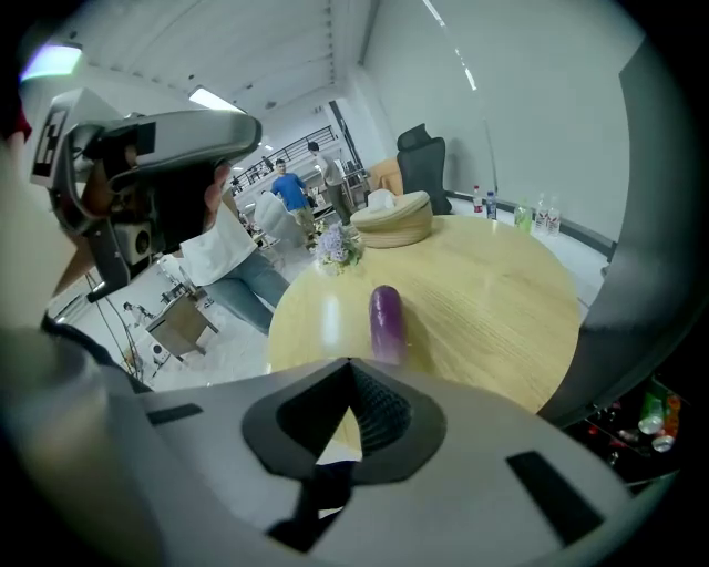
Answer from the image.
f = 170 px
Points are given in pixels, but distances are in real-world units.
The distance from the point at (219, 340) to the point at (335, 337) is 228.7 cm.
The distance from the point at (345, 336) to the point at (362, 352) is 4.4 cm.
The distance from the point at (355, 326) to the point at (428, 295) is 12.6 cm.
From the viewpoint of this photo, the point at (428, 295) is 25.0 cm away.
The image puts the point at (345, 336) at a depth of 24.6 cm.
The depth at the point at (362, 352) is 21.2 cm.
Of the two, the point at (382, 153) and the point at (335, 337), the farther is the point at (382, 153).
